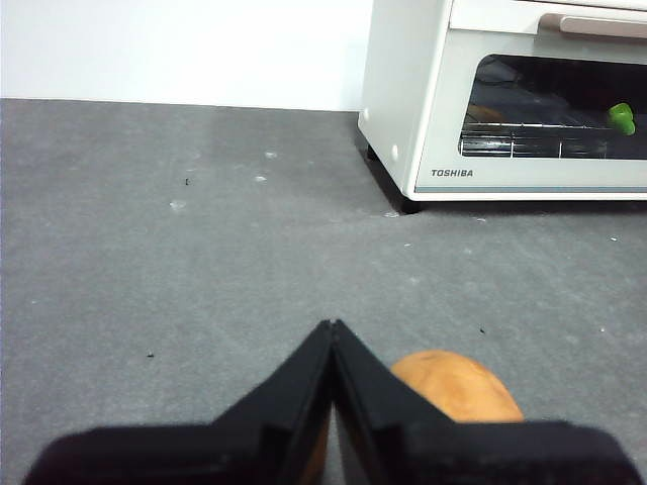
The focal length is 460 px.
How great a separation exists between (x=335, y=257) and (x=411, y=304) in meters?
0.079

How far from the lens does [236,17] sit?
657 millimetres

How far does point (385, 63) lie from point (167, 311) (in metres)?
0.332

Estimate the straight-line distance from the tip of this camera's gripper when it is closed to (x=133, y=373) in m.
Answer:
0.188

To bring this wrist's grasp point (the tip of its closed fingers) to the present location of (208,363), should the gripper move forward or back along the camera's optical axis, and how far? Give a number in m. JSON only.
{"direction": "forward", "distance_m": 0.153}

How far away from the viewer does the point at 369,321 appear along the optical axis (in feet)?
1.051

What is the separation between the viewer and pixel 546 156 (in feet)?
1.423

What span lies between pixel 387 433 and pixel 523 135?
410 millimetres

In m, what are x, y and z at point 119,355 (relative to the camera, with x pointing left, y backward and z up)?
(0.127, -0.276, -0.067)

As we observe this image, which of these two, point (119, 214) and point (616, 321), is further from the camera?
point (119, 214)

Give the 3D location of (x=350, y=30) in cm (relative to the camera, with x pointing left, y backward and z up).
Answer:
(-2.9, -69.8, 32.2)

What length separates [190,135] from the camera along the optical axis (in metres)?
0.592

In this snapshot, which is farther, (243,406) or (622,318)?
(622,318)

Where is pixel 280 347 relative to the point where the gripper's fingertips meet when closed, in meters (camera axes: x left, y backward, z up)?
(0.033, -0.170, -0.037)

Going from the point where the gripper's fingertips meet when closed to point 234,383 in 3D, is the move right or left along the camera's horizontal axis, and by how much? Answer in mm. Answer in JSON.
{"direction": "left", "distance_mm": 57}

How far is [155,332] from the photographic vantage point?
293mm

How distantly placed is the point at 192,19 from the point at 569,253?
1.869 feet

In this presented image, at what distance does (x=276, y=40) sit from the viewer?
68.4 cm

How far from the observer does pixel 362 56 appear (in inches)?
28.40

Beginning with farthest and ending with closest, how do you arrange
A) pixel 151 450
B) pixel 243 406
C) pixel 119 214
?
1. pixel 119 214
2. pixel 243 406
3. pixel 151 450

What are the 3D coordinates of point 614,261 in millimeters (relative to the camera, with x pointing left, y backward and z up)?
(-257, -419, -17)

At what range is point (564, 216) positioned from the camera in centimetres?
48.9

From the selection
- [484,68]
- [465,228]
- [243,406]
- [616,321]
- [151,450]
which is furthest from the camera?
[465,228]

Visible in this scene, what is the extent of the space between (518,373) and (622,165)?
0.930 feet

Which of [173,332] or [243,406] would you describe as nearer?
[243,406]

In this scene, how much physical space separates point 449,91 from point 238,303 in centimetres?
24.0

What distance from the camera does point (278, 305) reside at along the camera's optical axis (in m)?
0.326
